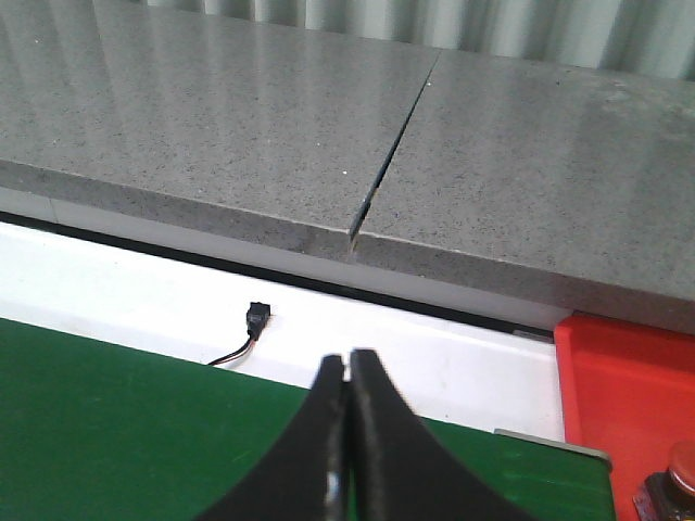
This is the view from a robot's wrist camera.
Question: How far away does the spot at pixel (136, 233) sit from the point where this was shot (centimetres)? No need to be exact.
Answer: 61

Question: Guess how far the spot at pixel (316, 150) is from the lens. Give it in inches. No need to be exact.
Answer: 25

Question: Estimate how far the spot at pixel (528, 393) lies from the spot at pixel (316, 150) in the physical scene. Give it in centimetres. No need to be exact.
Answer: 35

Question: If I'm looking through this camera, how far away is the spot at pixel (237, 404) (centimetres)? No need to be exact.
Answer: 38

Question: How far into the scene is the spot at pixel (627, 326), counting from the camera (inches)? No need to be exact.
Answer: 20

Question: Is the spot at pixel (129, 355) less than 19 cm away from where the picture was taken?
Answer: Nope

